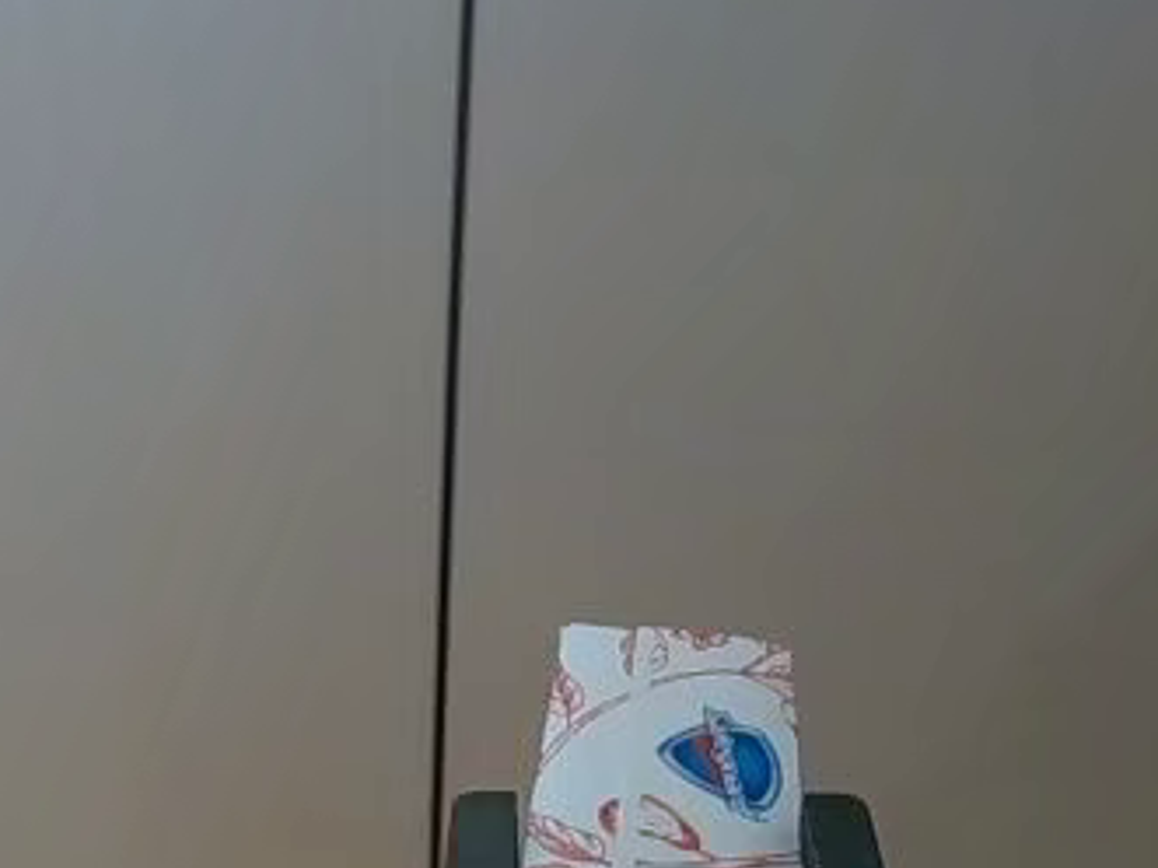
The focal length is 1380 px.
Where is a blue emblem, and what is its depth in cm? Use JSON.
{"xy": [729, 761], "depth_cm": 17.7}
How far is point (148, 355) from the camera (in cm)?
40.4
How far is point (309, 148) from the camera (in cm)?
40.1
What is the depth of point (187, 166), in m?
0.396
